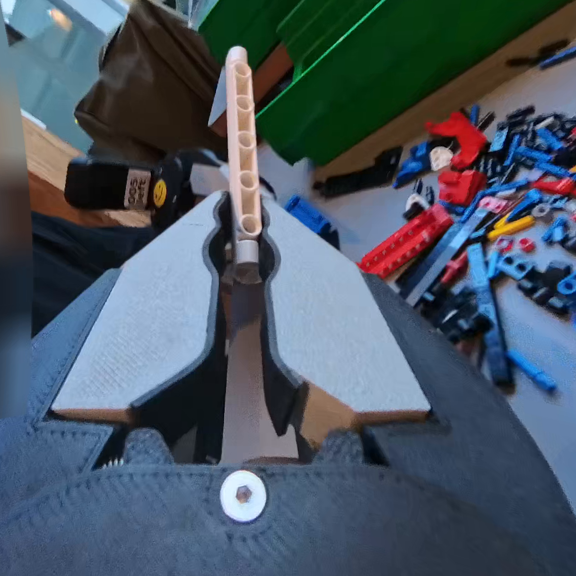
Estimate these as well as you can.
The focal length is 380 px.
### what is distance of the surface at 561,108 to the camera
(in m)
Roughly 0.253 meters

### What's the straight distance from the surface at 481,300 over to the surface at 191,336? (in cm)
Roughly 19.9 centimeters

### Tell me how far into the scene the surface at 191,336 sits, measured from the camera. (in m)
Roughly 0.078 meters

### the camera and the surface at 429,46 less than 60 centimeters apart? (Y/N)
Y

